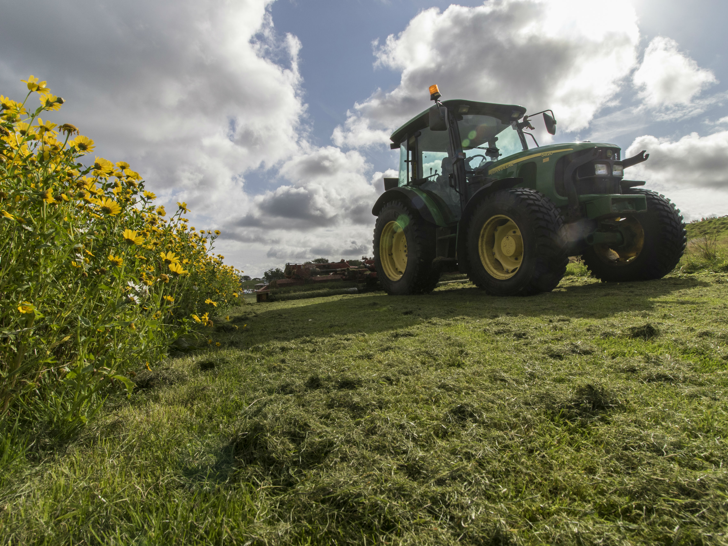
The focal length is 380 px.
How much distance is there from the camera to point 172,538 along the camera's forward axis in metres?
0.77

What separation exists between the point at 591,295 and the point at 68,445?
171 inches

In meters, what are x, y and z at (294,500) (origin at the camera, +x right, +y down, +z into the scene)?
(-0.16, 0.52, 0.87)

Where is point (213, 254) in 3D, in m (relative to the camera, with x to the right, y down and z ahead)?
(-1.70, -0.21, 4.27)

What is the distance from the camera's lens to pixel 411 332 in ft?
8.78

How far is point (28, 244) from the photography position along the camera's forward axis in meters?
1.16

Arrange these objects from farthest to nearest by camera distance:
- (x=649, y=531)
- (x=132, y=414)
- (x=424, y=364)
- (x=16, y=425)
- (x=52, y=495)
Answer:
(x=424, y=364), (x=132, y=414), (x=16, y=425), (x=52, y=495), (x=649, y=531)

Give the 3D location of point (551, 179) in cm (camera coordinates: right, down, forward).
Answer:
(209, -105, 431)

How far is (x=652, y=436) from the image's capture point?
3.31ft

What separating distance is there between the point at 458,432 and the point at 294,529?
0.55 meters

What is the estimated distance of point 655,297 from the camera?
3.52m

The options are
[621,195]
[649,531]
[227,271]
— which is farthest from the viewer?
[227,271]

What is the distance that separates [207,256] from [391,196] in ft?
10.5

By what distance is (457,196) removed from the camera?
534 cm

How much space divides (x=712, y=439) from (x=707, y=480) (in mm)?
233

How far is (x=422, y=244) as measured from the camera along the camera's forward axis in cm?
539

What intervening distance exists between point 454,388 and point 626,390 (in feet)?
1.90

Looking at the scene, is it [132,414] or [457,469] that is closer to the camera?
[457,469]

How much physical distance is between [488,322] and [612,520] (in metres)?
2.13

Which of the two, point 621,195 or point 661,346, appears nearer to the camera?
point 661,346

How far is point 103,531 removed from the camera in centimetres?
79

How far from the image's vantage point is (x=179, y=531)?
30.8 inches
